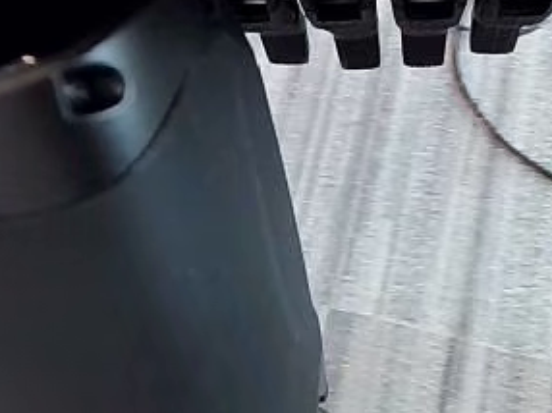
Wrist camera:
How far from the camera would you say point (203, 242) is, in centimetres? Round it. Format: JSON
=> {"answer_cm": 6}
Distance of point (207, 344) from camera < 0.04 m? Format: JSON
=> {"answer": false}
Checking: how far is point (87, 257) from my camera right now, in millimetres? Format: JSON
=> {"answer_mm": 57}
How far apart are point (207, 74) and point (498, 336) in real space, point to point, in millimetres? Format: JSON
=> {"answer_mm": 539}
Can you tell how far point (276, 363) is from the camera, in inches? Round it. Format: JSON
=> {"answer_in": 3}
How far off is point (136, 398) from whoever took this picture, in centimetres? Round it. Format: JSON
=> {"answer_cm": 7}
